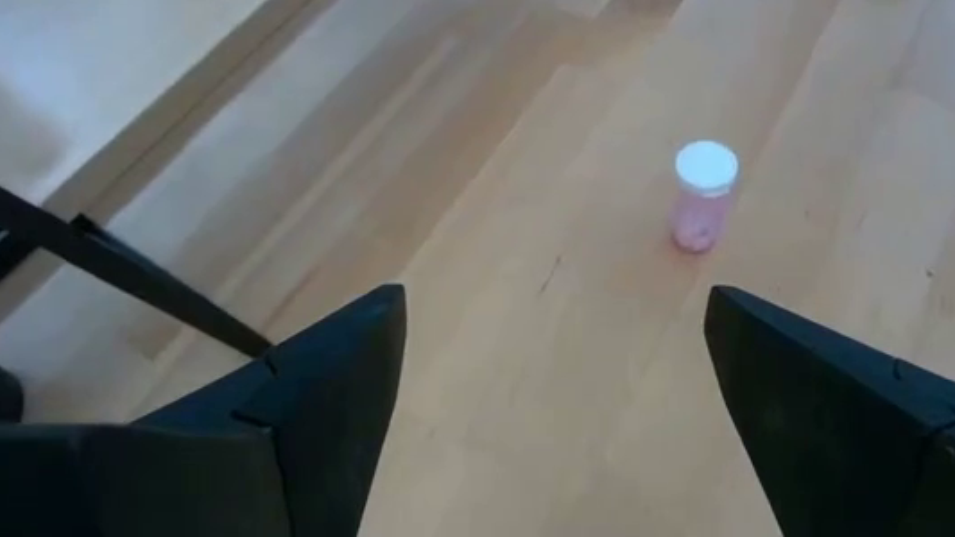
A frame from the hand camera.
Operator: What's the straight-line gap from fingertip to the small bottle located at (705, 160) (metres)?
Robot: Roughly 0.173 m.
